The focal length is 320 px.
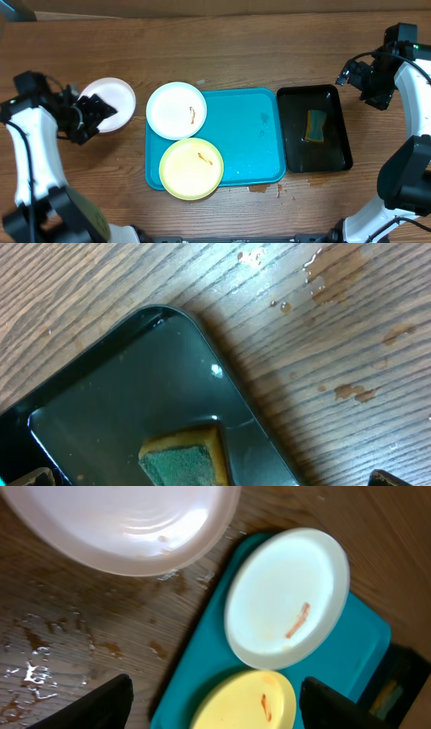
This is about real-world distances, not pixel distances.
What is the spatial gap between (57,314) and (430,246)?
235mm

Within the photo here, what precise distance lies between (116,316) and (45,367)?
0.074 metres

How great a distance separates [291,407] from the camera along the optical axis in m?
0.212

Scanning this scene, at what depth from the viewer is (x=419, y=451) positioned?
0.204 m

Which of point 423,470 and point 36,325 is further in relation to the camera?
point 36,325

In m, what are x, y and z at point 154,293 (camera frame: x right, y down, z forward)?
(-0.039, -0.046, 0.210)

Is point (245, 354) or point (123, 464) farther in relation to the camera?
point (123, 464)

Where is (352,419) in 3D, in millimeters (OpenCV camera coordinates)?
(87, 35, 207)

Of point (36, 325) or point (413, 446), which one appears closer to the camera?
point (413, 446)

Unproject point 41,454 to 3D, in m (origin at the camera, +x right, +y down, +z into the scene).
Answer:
(-0.141, 0.073, 0.256)

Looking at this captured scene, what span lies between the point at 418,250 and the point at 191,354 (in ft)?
0.464

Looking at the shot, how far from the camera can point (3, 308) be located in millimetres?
235

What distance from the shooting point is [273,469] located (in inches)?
8.85

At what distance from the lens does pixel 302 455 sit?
0.723 ft

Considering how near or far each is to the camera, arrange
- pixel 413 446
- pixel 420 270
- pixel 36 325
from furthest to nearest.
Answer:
1. pixel 36 325
2. pixel 413 446
3. pixel 420 270

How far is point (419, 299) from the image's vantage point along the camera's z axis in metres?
0.181

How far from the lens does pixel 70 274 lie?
8.56 inches

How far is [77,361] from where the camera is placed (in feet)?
0.652

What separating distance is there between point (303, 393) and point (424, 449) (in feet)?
0.272

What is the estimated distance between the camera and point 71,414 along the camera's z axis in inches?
9.64

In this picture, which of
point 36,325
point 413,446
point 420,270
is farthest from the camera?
point 36,325

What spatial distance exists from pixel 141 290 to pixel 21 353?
0.366 feet

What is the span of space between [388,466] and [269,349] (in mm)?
110
